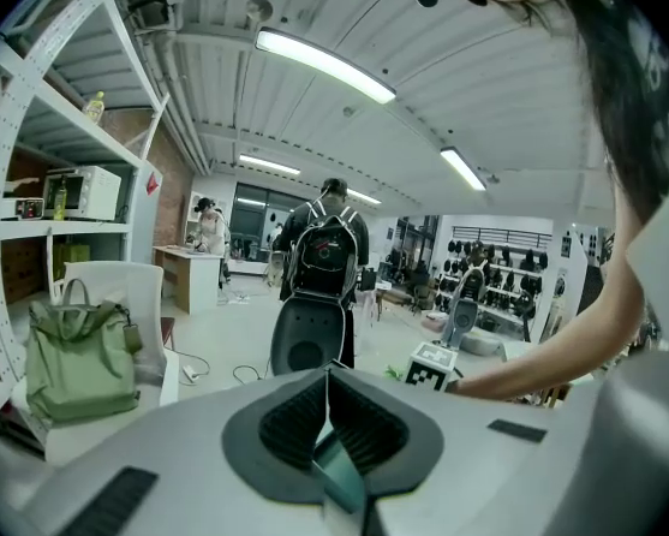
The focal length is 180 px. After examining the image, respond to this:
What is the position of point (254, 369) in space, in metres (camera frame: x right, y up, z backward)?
(-0.649, -0.819, -1.253)

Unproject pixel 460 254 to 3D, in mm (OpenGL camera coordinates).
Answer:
(2587, 311, -3324)

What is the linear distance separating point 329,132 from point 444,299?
3799 mm

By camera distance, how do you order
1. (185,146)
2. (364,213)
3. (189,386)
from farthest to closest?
1. (364,213)
2. (185,146)
3. (189,386)

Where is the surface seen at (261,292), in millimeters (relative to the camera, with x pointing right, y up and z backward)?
(-1415, -468, -3309)

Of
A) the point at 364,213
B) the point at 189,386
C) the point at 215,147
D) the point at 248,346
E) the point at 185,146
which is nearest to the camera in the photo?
the point at 189,386

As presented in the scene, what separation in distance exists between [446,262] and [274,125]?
13.170 ft

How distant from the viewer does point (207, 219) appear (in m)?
2.12

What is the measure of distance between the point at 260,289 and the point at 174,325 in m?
2.09

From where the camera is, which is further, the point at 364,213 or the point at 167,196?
the point at 364,213

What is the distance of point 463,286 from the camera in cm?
219.4

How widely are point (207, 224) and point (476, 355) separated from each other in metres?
4.23

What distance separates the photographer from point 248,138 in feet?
8.28

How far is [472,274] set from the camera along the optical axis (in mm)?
2131

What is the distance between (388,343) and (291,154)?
3.45 metres

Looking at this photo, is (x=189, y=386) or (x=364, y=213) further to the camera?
(x=364, y=213)

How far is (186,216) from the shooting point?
3.08 m

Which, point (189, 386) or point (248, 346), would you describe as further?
point (248, 346)

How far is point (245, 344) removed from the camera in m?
1.56

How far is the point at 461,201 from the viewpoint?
3592mm

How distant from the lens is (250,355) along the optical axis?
1.42m

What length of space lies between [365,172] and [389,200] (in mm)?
1033

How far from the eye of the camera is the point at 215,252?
221.4 centimetres
